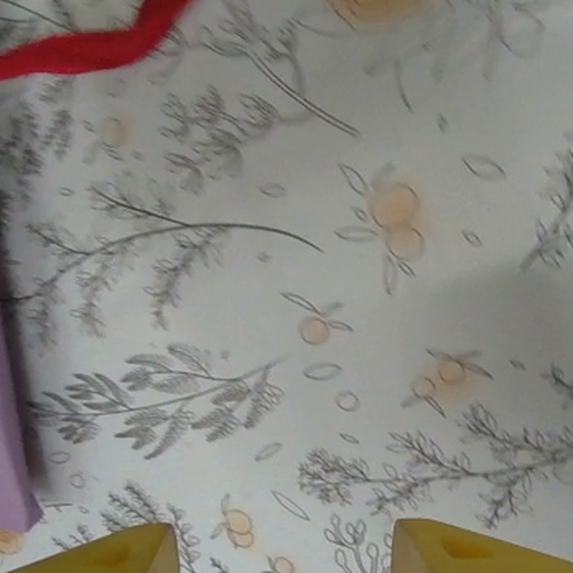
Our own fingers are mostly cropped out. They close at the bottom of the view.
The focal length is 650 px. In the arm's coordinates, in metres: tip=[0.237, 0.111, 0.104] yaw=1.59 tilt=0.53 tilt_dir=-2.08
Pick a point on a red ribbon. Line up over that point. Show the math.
Red ribbon: at (10, 65)
Where the gripper would land: (435, 381)
Gap right in the picture ≈ -0.137 m
Gap up in the picture ≈ 0.095 m
Picture right, in the arm's axes = (cos(yaw), sin(yaw)) = (cos(1.59), sin(1.59)) = (-0.019, 1.000)
Picture up, in the arm's axes = (-sin(yaw), cos(yaw)) = (-1.000, -0.019)
Move = gap right × picture right + gap up × picture up = -0.137 × (-0.019, 1.000) + 0.095 × (-1.000, -0.019) = (-0.092, -0.139) m
Target = tip + move = (0.237, 0.111) + (-0.092, -0.139) = (0.145, -0.028) m
Length of the move = √((-0.092)² + (-0.139)²) = 0.167 m
Lined up to begin with (within 0.02 m)? 0.167 ≥ 0.02, so no
